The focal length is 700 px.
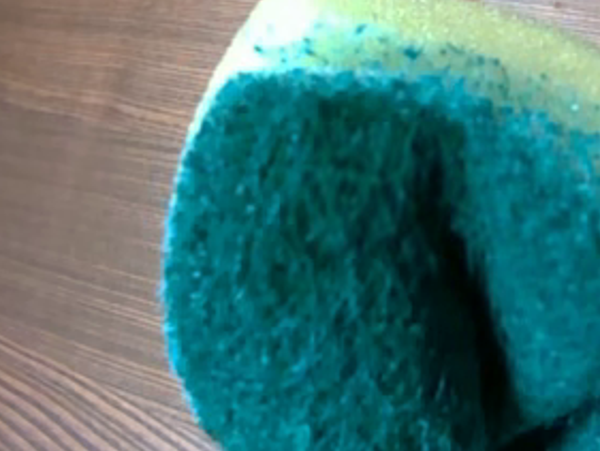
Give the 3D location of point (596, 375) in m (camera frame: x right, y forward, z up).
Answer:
(0.026, 0.058, -0.013)

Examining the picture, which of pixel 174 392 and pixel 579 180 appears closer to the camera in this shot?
pixel 579 180

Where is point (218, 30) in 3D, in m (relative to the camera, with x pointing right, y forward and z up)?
(-0.038, 0.359, 0.096)

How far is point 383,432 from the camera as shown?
62 mm

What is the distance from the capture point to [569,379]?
2.33 inches

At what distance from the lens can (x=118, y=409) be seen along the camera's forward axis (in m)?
0.338

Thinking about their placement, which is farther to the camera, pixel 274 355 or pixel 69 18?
pixel 69 18

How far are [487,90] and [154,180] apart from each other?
0.317m

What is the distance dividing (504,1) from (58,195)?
0.252m

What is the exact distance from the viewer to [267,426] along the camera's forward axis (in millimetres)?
67

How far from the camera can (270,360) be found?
0.065 meters

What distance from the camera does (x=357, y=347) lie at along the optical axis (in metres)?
0.061

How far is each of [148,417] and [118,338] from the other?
0.139 ft

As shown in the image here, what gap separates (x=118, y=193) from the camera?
0.372m

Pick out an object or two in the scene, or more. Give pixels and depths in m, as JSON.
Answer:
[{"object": "folded sponge", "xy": [515, 319], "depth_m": 0.059}]

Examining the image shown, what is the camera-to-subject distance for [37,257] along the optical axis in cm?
39.6

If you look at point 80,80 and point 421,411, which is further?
point 80,80
